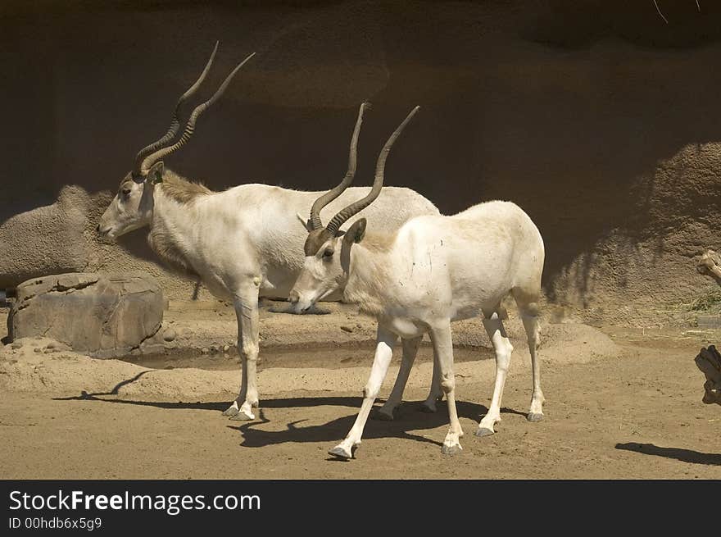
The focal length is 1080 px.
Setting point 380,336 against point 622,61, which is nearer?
point 380,336

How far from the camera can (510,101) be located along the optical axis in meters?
12.4

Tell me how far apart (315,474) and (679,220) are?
732 centimetres

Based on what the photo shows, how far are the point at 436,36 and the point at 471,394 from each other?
5.57 meters

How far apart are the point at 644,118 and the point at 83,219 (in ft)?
21.9

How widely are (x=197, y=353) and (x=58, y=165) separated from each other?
3915 mm

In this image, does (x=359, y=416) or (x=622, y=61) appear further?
(x=622, y=61)

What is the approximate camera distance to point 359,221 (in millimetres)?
6504

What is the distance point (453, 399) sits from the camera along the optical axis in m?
6.80

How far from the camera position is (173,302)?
13.0 meters

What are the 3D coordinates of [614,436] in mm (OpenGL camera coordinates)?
(1663, -1101, -7082)

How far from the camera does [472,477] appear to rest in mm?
6113

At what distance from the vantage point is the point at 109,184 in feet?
42.8

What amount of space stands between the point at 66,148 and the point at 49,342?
401 cm

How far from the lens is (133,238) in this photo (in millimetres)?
13203

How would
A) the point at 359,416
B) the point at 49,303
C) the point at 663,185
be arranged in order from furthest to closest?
the point at 663,185 > the point at 49,303 > the point at 359,416

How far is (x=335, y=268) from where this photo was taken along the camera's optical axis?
6566 mm

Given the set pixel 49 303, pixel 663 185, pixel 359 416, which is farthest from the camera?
pixel 663 185

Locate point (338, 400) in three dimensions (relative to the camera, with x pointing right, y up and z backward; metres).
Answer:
(-0.17, -1.04, -8.53)

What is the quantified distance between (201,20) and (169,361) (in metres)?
4.67

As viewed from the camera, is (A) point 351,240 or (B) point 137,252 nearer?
(A) point 351,240

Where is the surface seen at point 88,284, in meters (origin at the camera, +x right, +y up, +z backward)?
(-2.55, -0.15, -10.09)

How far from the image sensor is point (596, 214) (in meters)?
12.4
